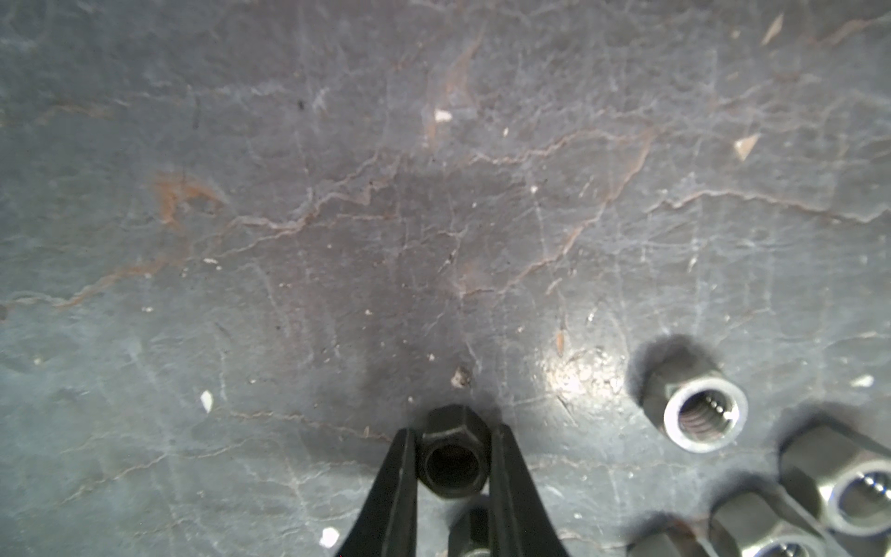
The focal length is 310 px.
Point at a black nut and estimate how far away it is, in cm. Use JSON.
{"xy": [456, 437], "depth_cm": 8.7}
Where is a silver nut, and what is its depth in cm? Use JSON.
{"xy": [759, 527], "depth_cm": 9.0}
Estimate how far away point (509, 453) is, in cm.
8.1
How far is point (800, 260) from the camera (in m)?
0.084
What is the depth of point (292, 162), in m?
0.082
